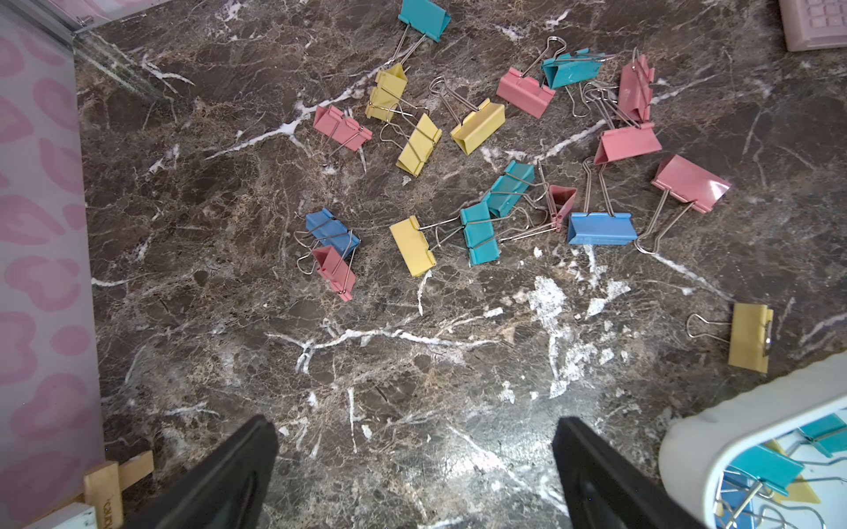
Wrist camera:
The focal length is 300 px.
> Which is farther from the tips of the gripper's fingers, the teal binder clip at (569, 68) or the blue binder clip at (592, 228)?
teal binder clip
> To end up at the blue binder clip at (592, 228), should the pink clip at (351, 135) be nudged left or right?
right
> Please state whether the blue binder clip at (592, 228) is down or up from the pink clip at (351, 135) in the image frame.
down
